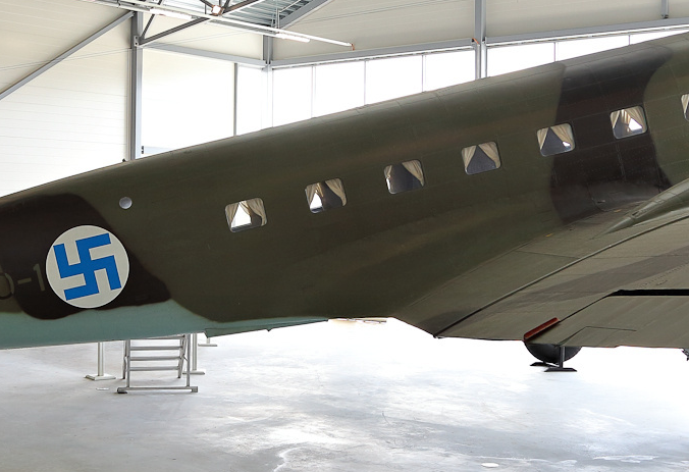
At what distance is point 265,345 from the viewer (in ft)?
64.5

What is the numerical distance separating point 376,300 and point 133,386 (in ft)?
22.0

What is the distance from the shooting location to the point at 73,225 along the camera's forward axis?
8685 mm

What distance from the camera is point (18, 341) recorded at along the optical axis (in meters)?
8.81

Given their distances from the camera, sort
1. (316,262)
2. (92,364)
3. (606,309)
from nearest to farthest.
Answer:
1. (606,309)
2. (316,262)
3. (92,364)

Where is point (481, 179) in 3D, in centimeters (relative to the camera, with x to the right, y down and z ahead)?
(130, -54, 899)

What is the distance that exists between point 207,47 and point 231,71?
4.48ft

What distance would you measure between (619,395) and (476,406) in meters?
2.35

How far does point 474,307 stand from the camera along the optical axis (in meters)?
7.52

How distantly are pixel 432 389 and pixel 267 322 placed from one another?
611 cm

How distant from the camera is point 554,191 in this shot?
9147 millimetres

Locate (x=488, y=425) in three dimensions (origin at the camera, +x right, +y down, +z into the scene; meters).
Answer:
(1.80, 2.41, 11.80)

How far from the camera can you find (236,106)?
101ft

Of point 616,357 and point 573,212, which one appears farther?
point 616,357

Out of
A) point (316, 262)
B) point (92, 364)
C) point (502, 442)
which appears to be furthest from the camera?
point (92, 364)

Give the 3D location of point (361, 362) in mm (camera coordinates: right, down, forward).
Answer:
(280, 2390, 17311)

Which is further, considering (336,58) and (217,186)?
(336,58)

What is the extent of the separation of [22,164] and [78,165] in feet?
6.08

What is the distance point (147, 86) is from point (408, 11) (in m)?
8.38

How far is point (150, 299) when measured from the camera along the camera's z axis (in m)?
8.64

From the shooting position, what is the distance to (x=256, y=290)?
865 centimetres

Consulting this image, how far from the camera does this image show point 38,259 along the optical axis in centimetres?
867

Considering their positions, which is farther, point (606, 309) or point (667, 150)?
point (667, 150)
